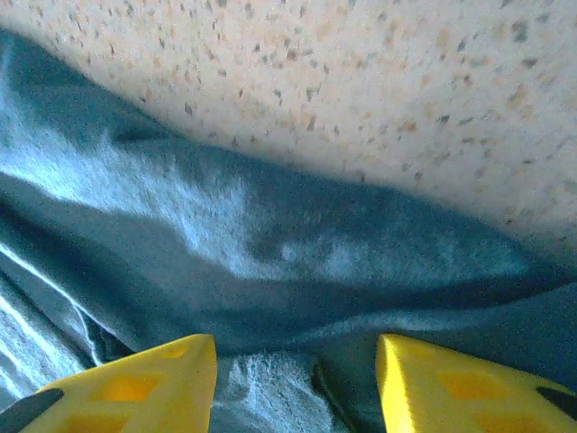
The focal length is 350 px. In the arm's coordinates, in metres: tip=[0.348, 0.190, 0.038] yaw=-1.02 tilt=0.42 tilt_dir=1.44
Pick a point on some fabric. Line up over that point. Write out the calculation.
Fabric: pixel (145, 238)
Where the gripper would land: (305, 333)
Offset right in the image ≈ -0.060 m
Offset up in the image ≈ 0.023 m
Image right, in the arm's axes = (cos(yaw), sin(yaw)) = (cos(-1.02), sin(-1.02)) = (0.523, -0.852)
Image up, in the arm's axes = (-sin(yaw), cos(yaw)) = (0.852, 0.523)
Move = offset right * image right + offset up * image up = -0.060 * (0.523, -0.852) + 0.023 * (0.852, 0.523) = (-0.012, 0.063) m
Target = tip + move = (0.348, 0.190) + (-0.012, 0.063) = (0.336, 0.253) m
Length of the move = sqrt((-0.012)^2 + 0.063^2) = 0.064 m
Lined up before the move (within 0.02 m)? 0.064 >= 0.02, so no
